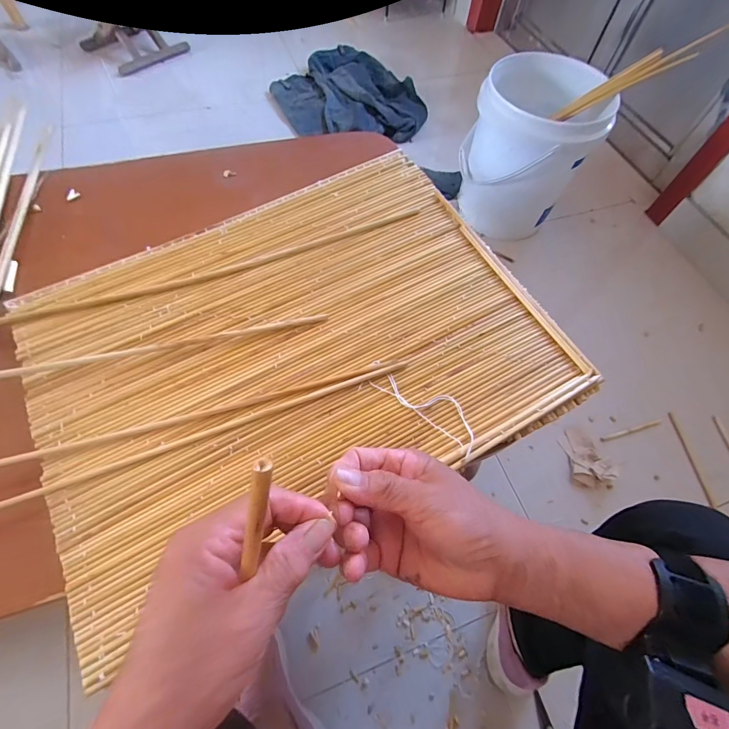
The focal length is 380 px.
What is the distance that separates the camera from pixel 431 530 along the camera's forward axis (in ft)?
0.72

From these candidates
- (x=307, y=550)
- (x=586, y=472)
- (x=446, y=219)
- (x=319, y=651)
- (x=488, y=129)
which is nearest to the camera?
(x=307, y=550)

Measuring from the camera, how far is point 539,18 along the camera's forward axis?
151.3 cm

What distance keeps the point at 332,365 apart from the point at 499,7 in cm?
200.1

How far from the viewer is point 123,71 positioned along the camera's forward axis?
1.38 meters

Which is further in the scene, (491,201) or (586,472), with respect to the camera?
(491,201)

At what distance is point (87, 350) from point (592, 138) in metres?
1.00

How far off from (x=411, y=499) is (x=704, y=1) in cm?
155.3

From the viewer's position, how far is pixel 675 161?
1.17 metres

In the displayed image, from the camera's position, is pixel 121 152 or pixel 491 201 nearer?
pixel 491 201

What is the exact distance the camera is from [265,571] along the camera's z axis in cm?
18.9

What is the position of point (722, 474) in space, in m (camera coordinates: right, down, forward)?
(0.768, 0.235, 0.821)

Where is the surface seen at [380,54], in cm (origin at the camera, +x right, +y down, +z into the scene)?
(7.9, -151.6, 187.0)

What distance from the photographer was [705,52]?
105.4 cm

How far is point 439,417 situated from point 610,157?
54.73 inches

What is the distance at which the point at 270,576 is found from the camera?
18.7cm

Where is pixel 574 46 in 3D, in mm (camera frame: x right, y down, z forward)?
(745, -1125, 1354)

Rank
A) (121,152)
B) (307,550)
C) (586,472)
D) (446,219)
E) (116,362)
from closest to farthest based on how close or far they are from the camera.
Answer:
(307,550) < (116,362) < (446,219) < (586,472) < (121,152)

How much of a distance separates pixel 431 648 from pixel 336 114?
1464 mm

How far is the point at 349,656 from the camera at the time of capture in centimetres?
62.2

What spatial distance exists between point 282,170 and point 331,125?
83.2cm

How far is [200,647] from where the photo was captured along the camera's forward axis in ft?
0.54

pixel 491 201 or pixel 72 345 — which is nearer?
pixel 72 345
